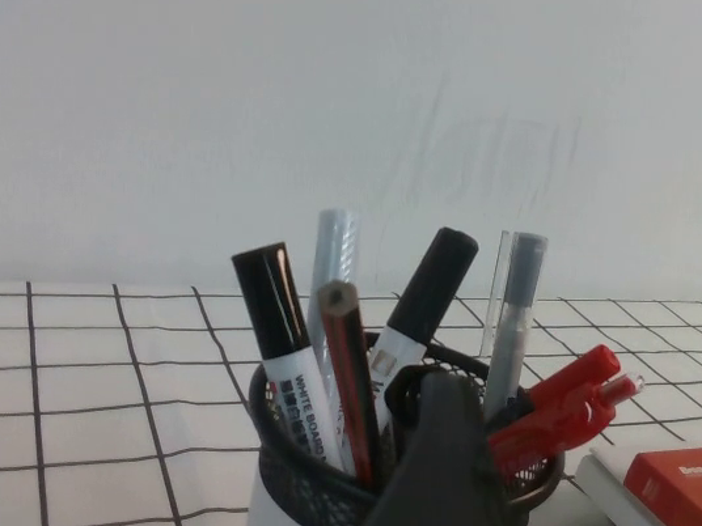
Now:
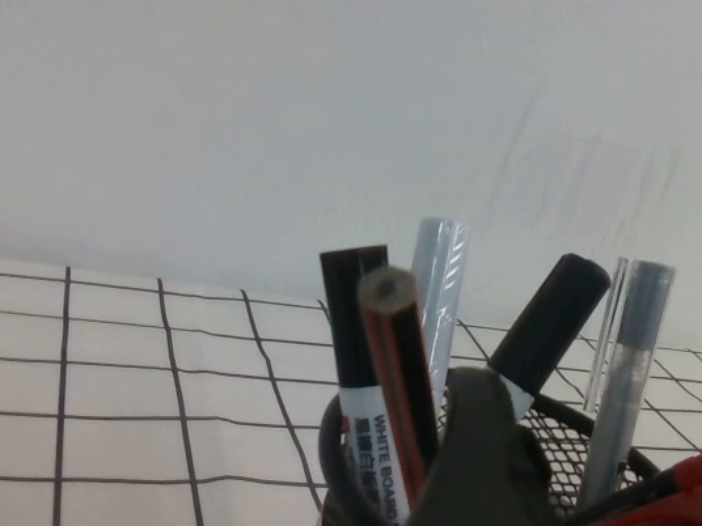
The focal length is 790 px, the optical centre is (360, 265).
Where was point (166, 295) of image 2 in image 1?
[122, 298]
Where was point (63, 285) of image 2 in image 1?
[25, 299]
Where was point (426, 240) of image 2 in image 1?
[325, 228]
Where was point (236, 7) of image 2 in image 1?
[158, 29]
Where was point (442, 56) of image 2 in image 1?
[353, 56]
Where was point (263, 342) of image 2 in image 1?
[216, 331]
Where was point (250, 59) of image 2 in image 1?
[177, 75]
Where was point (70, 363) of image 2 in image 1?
[39, 367]
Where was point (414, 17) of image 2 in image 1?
[323, 23]
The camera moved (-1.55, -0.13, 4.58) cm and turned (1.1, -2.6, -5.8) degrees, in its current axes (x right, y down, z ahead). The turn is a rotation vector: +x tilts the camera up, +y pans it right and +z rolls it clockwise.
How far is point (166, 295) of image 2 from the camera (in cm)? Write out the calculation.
Same point in image 1: (122, 298)
Lens distortion: small
Corrected for the turn = (122, 298) rotated by (-1.1, 2.6, 5.8) degrees = (158, 291)
Shift in x = 158 - 166 = -8 px, too small to triangulate
Estimated depth ~ 45.0 cm
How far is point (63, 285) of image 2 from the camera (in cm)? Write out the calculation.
Same point in image 1: (25, 299)
Lens distortion: small
Corrected for the turn = (25, 299) rotated by (-1.1, 2.6, 5.8) degrees = (64, 282)
Shift in y = 282 - 285 = -3 px, too small to triangulate
Estimated depth ~ 42.7 cm
